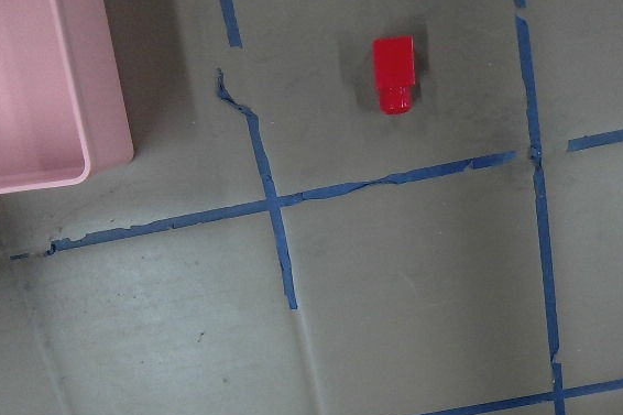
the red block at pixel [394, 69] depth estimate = 0.41 meters
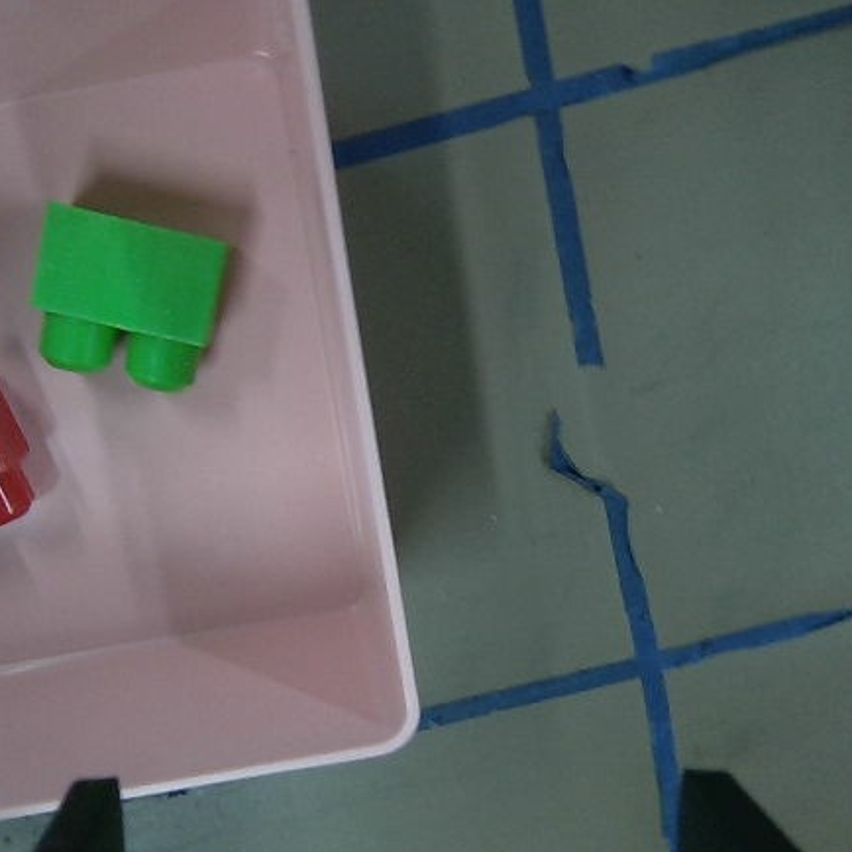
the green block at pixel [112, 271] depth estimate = 0.34 meters
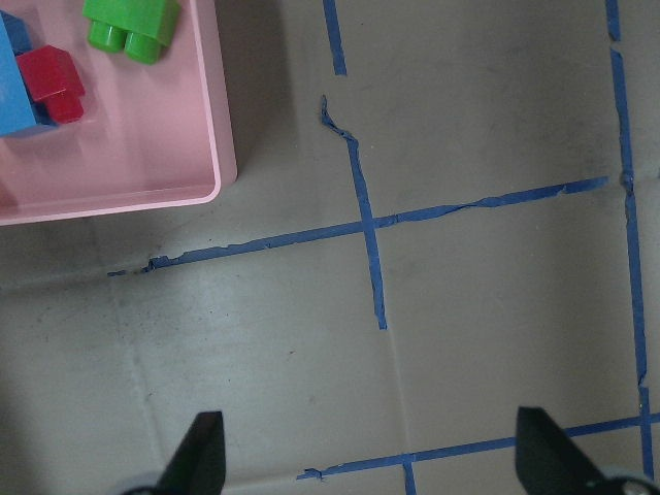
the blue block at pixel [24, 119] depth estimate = 0.39 meters
